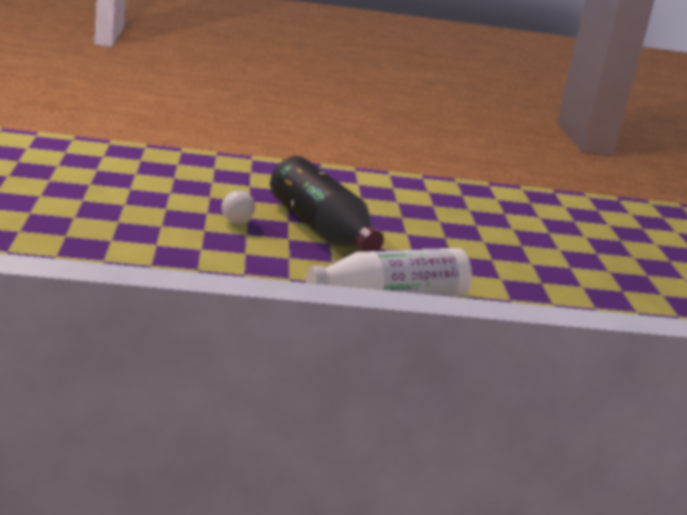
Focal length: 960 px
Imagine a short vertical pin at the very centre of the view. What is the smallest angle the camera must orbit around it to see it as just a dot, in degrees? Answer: Approx. 64°.
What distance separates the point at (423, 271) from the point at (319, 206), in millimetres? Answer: Approx. 171 millimetres.
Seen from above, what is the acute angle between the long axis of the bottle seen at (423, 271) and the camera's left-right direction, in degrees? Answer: Approx. 21°.
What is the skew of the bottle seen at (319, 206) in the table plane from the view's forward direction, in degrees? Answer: Approx. 36°.
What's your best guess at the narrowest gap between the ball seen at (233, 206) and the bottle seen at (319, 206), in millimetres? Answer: Approx. 42 millimetres.
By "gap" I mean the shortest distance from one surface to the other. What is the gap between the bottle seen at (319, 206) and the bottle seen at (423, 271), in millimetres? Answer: Approx. 40 millimetres.
